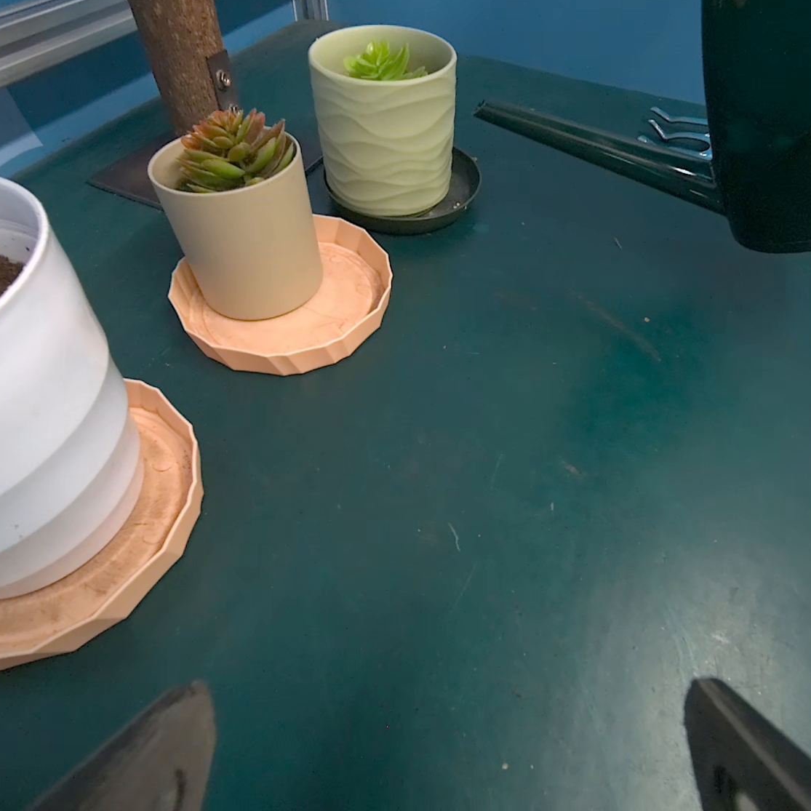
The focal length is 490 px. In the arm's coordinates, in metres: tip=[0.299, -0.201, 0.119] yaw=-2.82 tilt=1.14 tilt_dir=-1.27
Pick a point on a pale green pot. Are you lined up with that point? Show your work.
Pale green pot: at (386, 142)
Going straight down, the gripper lands at: (442, 749)
Gap right in the image ≈ -0.044 m
Gap up in the image ≈ 0.328 m
Image right, in the arm's axes = (cos(yaw), sin(yaw)) = (cos(-2.82), sin(-2.82)) = (-0.949, -0.316)
Image up, in the arm's axes = (-sin(yaw), cos(yaw)) = (0.316, -0.949)
Move = gap right · image right + gap up · image up = -0.044 · (-0.949, -0.316) + 0.328 · (0.316, -0.949) = (0.145, -0.297) m
Target = tip + move = (0.299, -0.201) + (0.145, -0.297) = (0.444, -0.498) m
Length of the move = √(0.145² + (-0.297)²) = 0.331 m
Lined up (within 0.02 m)? 0.331 ≥ 0.02, so no
